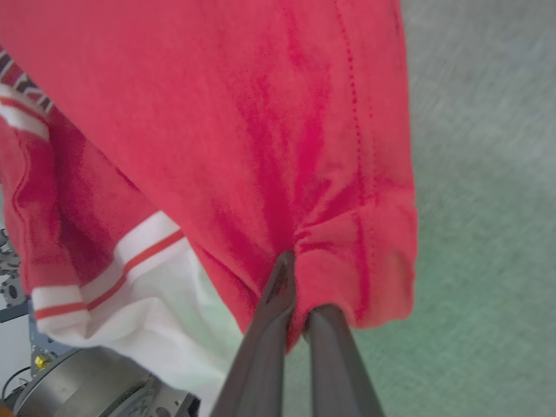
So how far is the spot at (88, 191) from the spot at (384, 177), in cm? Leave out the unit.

13.4

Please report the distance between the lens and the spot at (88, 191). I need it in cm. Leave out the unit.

13.9

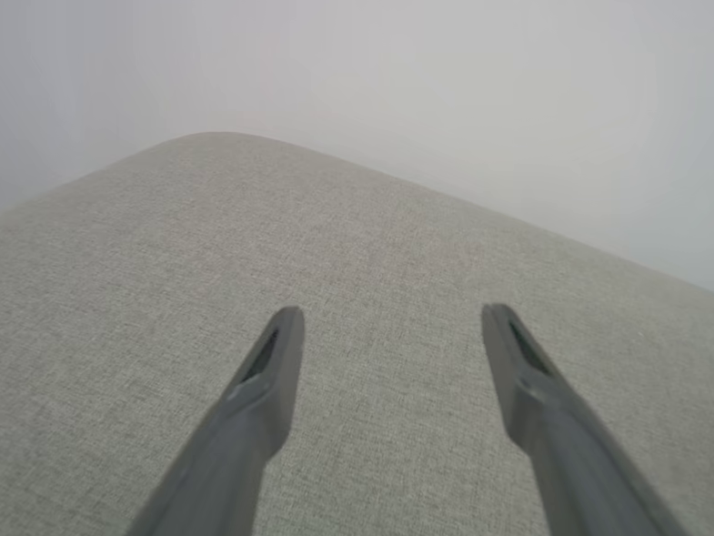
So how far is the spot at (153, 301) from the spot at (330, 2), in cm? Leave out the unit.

45.8

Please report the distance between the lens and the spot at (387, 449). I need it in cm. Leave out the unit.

20.6

